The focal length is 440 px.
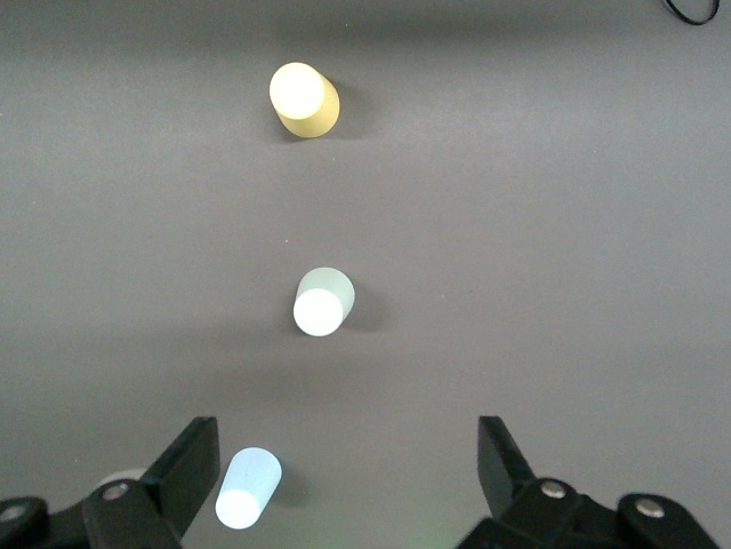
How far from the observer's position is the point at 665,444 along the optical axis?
2.036 ft

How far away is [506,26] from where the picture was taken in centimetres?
52.0

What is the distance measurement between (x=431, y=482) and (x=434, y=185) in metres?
0.421

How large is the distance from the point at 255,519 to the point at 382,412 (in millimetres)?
211

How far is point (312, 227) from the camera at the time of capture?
571 millimetres

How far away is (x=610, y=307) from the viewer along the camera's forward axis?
1.914 feet

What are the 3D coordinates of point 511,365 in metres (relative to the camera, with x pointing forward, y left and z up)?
(0.602, -0.195, -0.122)

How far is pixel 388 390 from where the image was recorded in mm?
613

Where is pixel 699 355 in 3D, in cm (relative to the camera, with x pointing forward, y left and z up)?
(59.4, -45.0, -10.7)

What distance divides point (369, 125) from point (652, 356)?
48.8 cm

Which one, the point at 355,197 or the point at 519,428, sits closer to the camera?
the point at 355,197

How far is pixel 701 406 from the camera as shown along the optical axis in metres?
0.609

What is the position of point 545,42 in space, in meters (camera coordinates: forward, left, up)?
(0.523, -0.211, 0.278)

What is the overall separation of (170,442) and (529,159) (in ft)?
2.054

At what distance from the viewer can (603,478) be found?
2.077 feet

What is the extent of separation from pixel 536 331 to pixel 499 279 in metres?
0.088

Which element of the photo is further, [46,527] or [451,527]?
[451,527]

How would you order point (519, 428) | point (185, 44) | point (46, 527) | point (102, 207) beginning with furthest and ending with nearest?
point (519, 428), point (102, 207), point (185, 44), point (46, 527)

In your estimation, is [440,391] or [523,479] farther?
[440,391]

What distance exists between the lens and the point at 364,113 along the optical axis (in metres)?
0.542

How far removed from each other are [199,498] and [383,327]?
0.466m

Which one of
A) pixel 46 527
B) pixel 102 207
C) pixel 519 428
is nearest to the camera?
pixel 46 527

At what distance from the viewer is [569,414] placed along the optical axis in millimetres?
614
